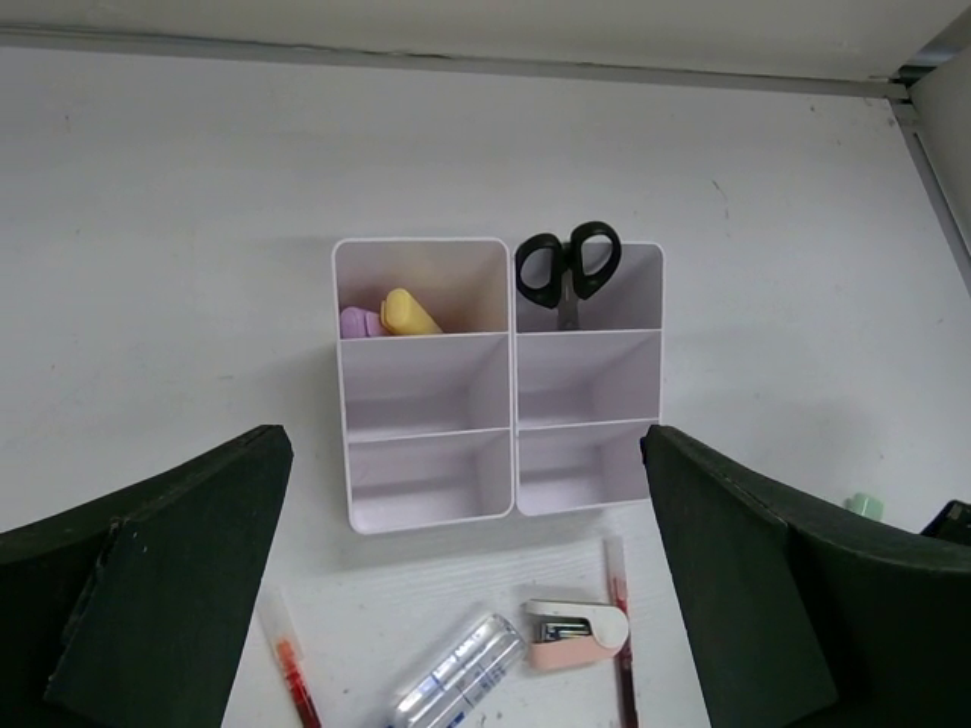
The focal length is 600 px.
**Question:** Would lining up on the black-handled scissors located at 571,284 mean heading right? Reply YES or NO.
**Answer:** YES

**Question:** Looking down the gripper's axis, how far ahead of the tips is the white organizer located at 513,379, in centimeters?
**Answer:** 12.6 centimeters

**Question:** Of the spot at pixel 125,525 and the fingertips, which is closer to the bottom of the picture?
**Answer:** the spot at pixel 125,525

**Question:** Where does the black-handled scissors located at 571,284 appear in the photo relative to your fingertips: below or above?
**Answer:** above

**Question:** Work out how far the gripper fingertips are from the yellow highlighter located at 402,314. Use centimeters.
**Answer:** 18.5 centimeters

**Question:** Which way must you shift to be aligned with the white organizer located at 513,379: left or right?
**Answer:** right

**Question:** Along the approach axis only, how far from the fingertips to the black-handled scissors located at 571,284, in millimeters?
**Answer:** 187 millimeters

